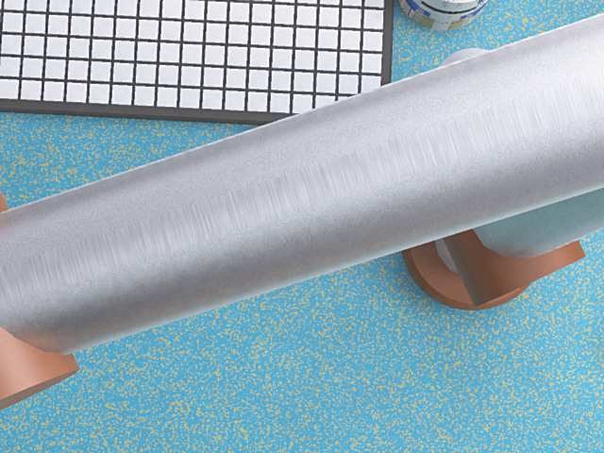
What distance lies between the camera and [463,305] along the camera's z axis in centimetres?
119.6

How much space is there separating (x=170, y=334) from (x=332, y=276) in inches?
5.71

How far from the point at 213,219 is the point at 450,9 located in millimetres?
616

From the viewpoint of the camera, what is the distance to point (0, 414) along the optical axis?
120.7 cm

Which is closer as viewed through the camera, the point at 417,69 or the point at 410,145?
the point at 410,145

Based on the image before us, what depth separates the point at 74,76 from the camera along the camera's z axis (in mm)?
1220

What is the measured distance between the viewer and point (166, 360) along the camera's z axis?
1216mm

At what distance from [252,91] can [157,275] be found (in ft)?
2.068

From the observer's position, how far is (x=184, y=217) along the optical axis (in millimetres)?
606

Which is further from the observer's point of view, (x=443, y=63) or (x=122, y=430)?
(x=122, y=430)

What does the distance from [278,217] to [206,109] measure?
0.635 metres

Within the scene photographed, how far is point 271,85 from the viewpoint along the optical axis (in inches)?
48.35

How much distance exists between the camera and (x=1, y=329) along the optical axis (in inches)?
24.53

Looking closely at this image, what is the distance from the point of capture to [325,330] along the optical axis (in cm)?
122.3

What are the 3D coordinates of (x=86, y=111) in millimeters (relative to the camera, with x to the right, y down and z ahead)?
(-181, -96, 1220)

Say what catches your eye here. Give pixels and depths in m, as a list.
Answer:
- keyboard (191, 57): 1.225 m

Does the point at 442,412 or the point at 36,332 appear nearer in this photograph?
the point at 36,332

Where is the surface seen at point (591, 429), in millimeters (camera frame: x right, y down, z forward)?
(243, 171, 1222)
